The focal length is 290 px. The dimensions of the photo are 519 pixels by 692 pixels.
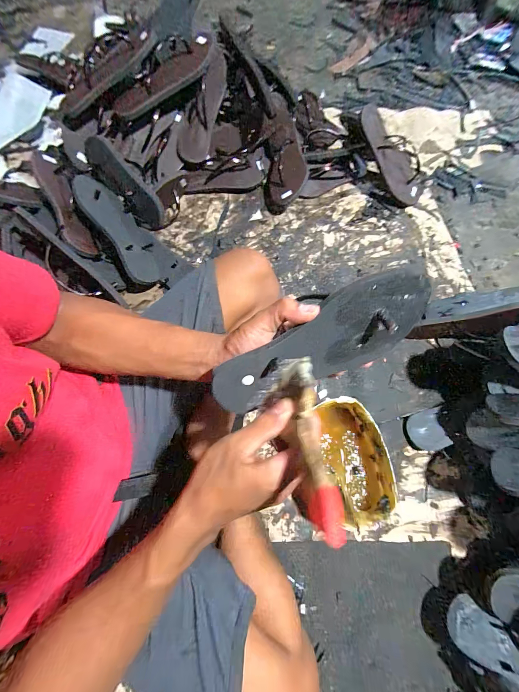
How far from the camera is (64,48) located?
90.3cm

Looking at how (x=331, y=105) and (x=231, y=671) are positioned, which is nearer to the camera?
(x=231, y=671)

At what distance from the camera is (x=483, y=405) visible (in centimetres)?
50.4

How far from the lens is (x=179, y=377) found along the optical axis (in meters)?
0.344

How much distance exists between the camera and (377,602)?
48.5 cm

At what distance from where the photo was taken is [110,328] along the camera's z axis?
0.341 meters

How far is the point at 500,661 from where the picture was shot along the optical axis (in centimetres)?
38.8

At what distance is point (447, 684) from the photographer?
1.422 ft

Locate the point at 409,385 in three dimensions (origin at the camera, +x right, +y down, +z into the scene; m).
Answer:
(0.308, 0.082, 0.596)

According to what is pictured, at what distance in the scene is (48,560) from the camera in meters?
0.253

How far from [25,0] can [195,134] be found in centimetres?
93.8

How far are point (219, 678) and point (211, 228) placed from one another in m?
0.759

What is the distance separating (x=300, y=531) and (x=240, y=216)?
68.6cm

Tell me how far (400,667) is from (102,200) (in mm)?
978

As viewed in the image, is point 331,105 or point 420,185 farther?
point 331,105

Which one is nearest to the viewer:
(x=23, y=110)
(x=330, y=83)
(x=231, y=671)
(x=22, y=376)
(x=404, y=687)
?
(x=22, y=376)

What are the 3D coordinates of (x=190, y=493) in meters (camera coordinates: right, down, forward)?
(-0.061, 0.129, 0.255)

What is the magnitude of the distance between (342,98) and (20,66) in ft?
3.051

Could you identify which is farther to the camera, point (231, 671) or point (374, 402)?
point (374, 402)

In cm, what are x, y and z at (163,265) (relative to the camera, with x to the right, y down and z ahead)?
(-20.5, -17.1, 61.8)

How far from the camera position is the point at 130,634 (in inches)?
9.27

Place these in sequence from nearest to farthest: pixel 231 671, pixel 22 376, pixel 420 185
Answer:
pixel 22 376
pixel 231 671
pixel 420 185

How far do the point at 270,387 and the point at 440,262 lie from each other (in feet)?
2.040
